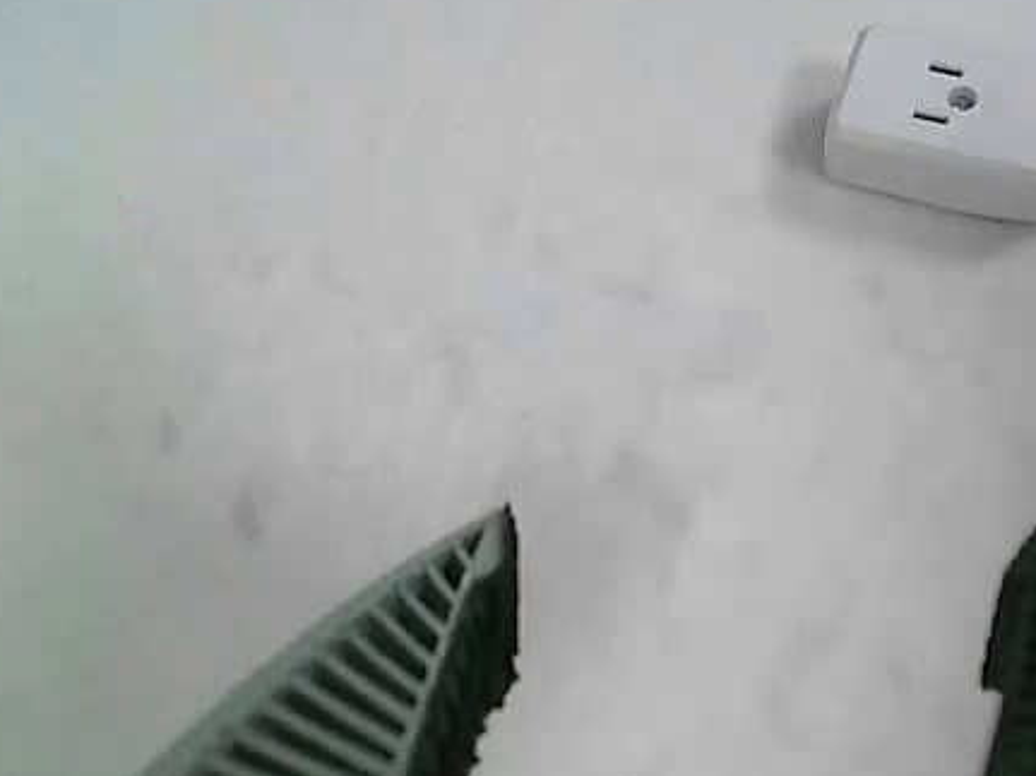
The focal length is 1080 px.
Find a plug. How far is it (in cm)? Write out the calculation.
Location: (972, 130)
Endpoints: (956, 211), (992, 51)
Span in the image = √((992 − 956)² + (211 − 51)²) = 164 px
Real span ≈ 3.3 cm
Distance = focal length × real span ÷ span in the image = 1080 × 3.3 ÷ 164 = 21.7 cm
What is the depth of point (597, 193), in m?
0.25
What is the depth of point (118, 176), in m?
0.27
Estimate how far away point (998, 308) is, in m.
0.22
